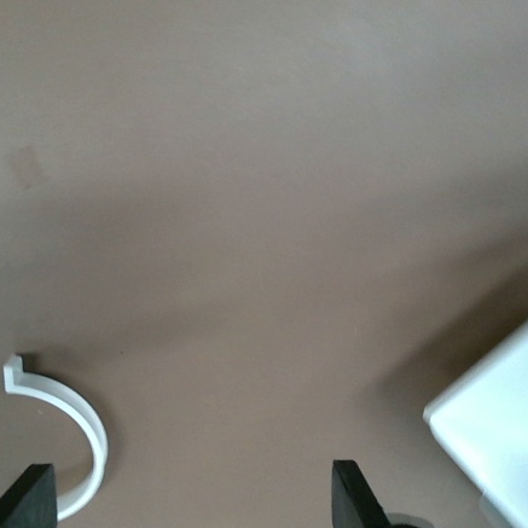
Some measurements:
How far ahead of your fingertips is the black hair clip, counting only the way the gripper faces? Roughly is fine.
This image doesn't seem to have a black hair clip in it.

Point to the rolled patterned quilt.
I can't tell, because I don't see any rolled patterned quilt.

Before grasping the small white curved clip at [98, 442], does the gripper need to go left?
Yes

